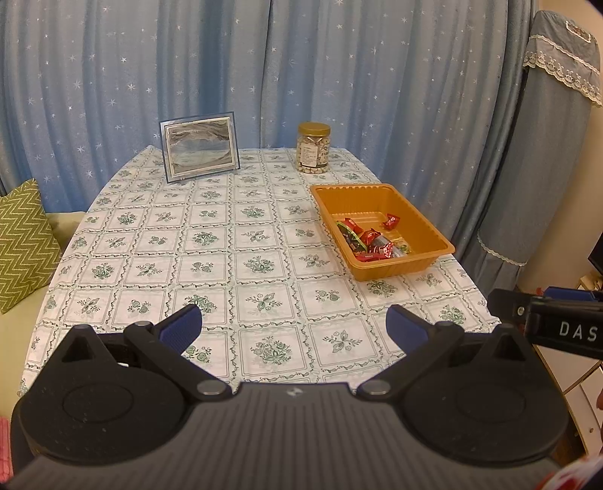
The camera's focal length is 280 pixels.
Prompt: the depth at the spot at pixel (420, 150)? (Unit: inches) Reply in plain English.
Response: From the viewpoint of this photo, the spot at pixel (420, 150) is 43.8 inches away.

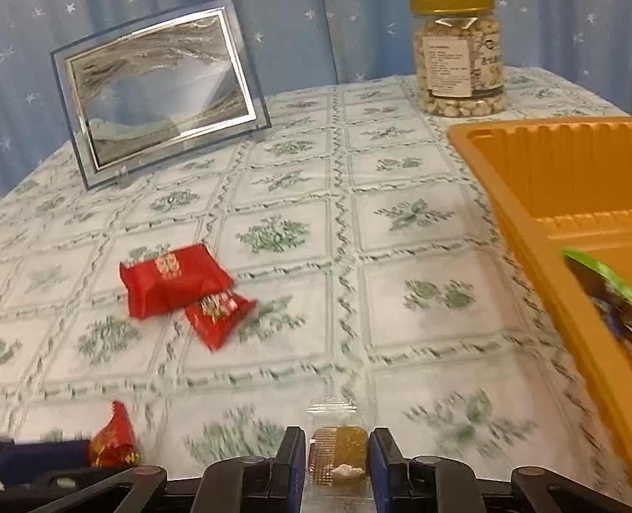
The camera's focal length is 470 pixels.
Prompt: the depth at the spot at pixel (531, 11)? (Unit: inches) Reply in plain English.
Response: From the viewpoint of this photo, the spot at pixel (531, 11) is 25.0 inches away.

